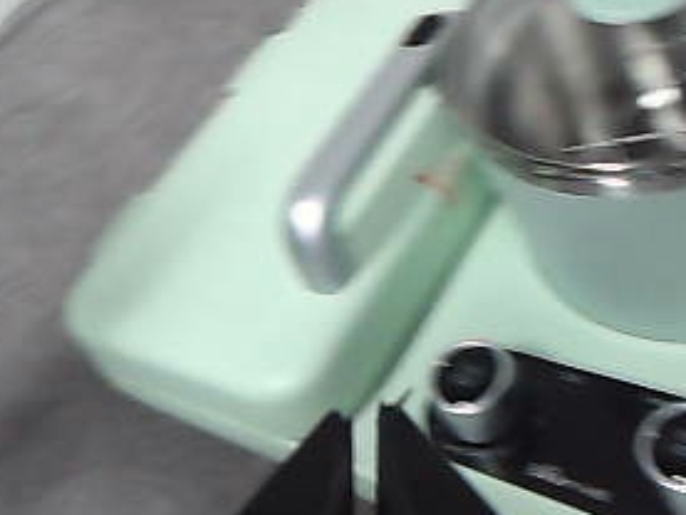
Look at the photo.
Let me know the depth of the point at [305, 181]. (in inches)
Answer:
~17.5 in
Relative to the camera, is the point at [186, 365] farther off than the point at [169, 461]?
Answer:
No
Straight-line distance, the point at [677, 409] to the point at [323, 493] in inches?
Answer:
~11.4 in
How far back from the point at [323, 493] is the point at [647, 102] along the optical axis in inches?
Answer:
~11.0 in
How far is the point at [677, 409] from me, looking through this camera in inches?
Answer:
~14.5 in
How far apart are the point at [169, 461] and the point at [305, 181] in real space, point to point in inches?
Answer:
~7.2 in
Checking: how far is the point at [355, 285] from my camera right now in inches?
Answer:
~17.6 in
